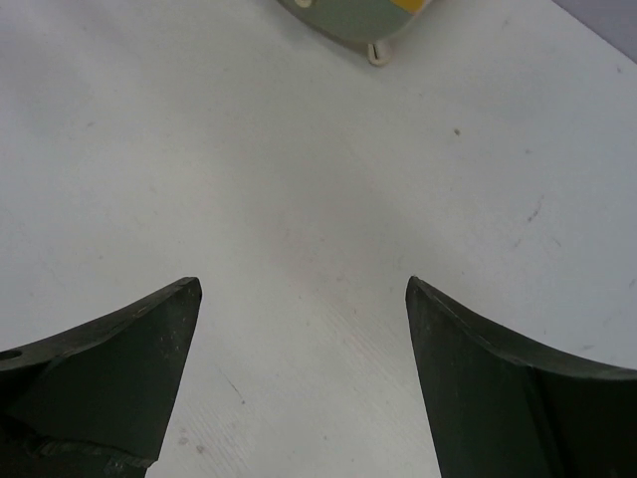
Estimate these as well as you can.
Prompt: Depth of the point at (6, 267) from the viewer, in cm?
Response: 35.0

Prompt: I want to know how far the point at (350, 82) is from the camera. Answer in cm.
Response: 41.5

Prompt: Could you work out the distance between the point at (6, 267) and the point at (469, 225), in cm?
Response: 43.0

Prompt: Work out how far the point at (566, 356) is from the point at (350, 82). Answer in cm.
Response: 38.8

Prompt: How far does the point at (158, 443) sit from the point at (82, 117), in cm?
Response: 39.3

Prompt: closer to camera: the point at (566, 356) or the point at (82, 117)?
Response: point at (566, 356)

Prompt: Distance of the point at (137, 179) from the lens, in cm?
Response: 37.8

